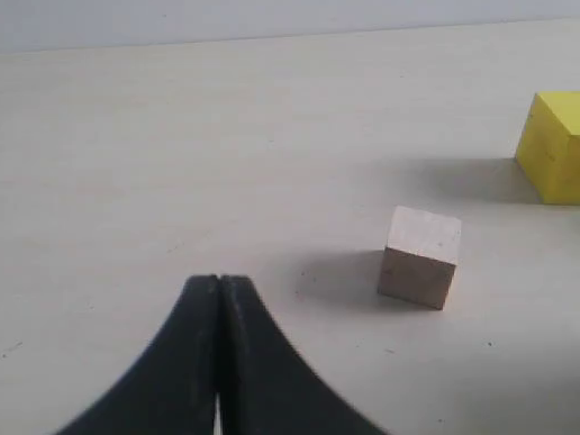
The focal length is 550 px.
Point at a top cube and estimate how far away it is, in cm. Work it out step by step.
Location: (549, 148)
Endpoints: (547, 92), (547, 202)
Span in the image = 202 - 92 = 110 px
True span ~ 8.0 cm
Depth = focal length * true span / span in the image = 550 * 8.0 / 110 = 40.0 cm
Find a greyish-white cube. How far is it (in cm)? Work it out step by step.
Location: (424, 238)
Endpoints: (410, 301), (431, 213)
Span in the image = sqrt((431 - 410)**2 + (301 - 213)**2) = 90 px
True span ~ 5.4 cm
Depth = focal length * true span / span in the image = 550 * 5.4 / 90 = 33.0 cm
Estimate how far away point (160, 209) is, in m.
0.410
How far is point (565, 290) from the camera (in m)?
0.335
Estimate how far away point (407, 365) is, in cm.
29.7
